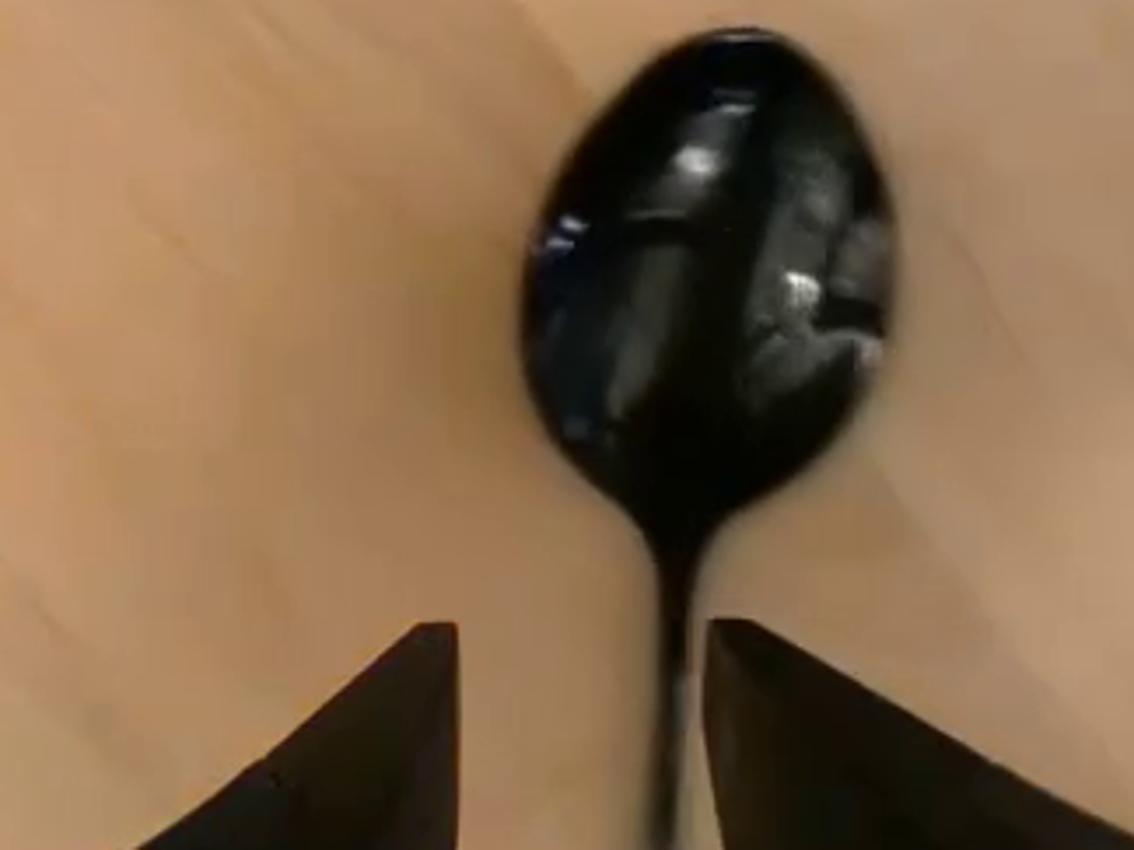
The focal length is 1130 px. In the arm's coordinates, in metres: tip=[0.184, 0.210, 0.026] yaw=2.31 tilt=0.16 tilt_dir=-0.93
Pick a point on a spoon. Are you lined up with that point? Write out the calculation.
Spoon: pixel (708, 267)
Where the gripper would land: (593, 547)
Error right in the image ~ 0.011 m
Error up in the image ~ 0.036 m
Image right, in the arm's axes = (cos(yaw), sin(yaw)) = (cos(2.31), sin(2.31)) = (-0.674, 0.739)
Image up, in the arm's axes = (-sin(yaw), cos(yaw)) = (-0.739, -0.674)
Move = error right * image right + error up * image up = 0.011 * (-0.674, 0.739) + 0.036 * (-0.739, -0.674) = (-0.034, -0.016) m
Target = tip + move = (0.184, 0.210) + (-0.034, -0.016) = (0.150, 0.194) m
Distance to move = sqrt((-0.034)**2 + (-0.016)**2) = 0.038 m
Lined up (within 0.02 m)? 0.038 >= 0.02, so no
